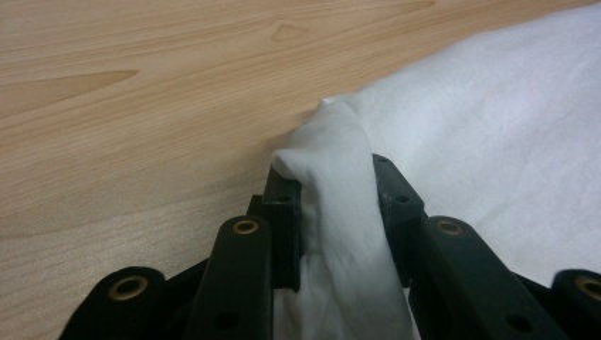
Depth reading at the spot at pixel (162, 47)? ~14.3 centimeters.
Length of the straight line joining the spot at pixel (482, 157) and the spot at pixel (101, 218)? ~15.2 centimeters.
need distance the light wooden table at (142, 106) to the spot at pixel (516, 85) ~18.6 centimeters.
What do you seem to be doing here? I seem to be gripping a piece of white fabric, perhaps to move or fold it.
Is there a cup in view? No, there isn't.
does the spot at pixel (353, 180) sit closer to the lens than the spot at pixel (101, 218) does Yes.
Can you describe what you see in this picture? My black gripper is holding a bunched-up part of a white cloth over a light surface with a wood-grain pattern.
